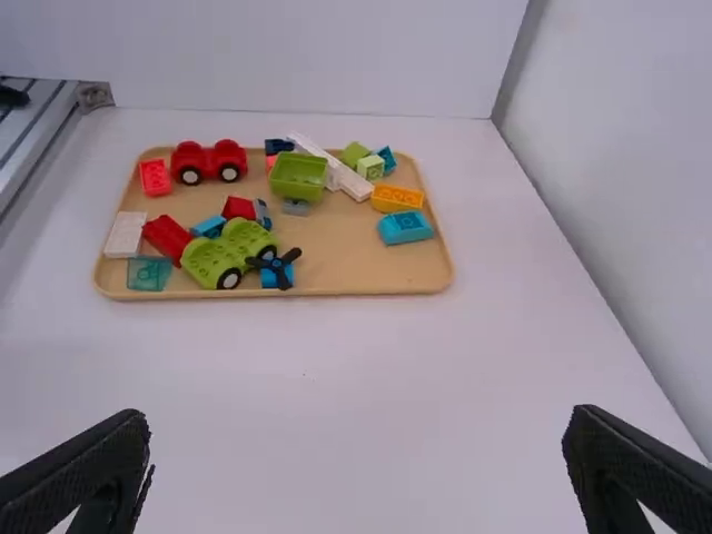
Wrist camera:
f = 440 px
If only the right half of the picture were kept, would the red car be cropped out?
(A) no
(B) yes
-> B
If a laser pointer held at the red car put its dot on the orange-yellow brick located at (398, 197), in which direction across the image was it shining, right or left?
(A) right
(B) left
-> A
